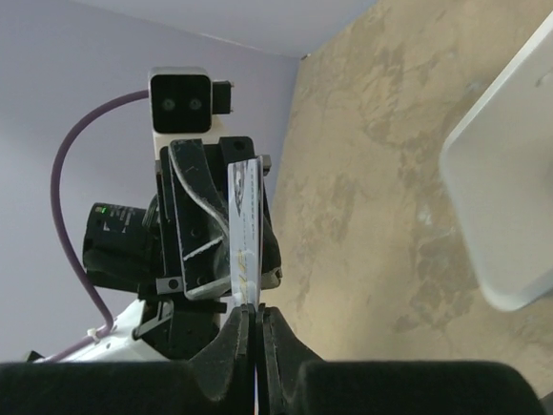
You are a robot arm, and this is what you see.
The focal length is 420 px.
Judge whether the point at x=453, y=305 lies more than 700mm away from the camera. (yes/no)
No.
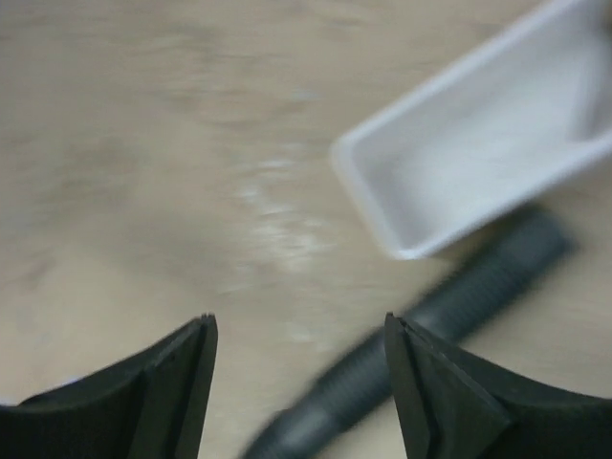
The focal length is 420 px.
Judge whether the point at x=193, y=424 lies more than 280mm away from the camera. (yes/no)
No.
